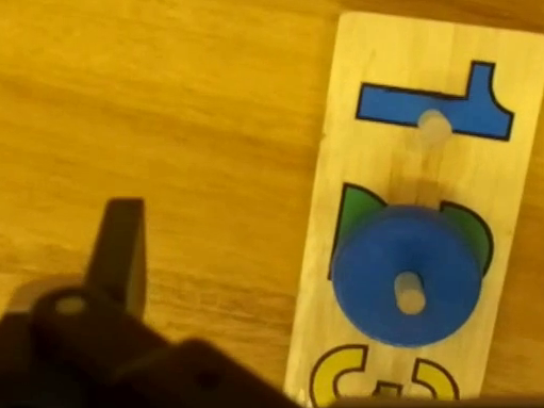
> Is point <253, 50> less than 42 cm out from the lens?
yep
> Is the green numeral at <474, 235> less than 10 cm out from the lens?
nope
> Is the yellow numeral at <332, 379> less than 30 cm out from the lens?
yep
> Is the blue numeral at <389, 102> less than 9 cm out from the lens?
nope
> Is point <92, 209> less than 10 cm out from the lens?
nope
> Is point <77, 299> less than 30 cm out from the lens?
yep
